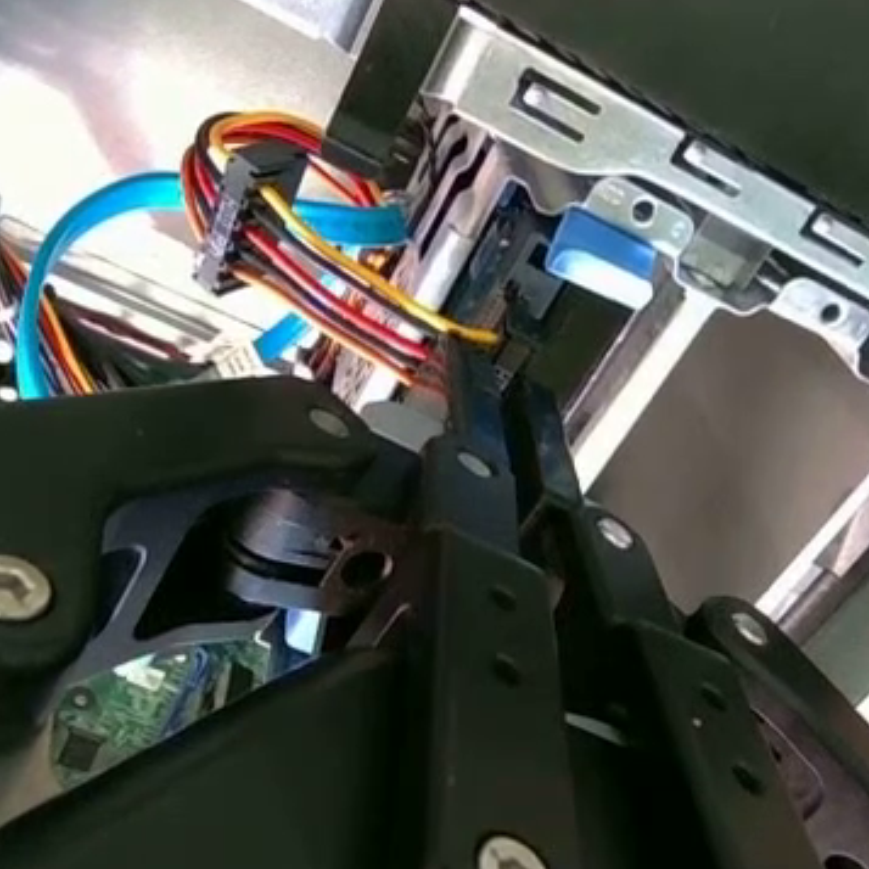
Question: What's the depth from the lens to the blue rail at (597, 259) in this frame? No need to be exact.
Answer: 6in.

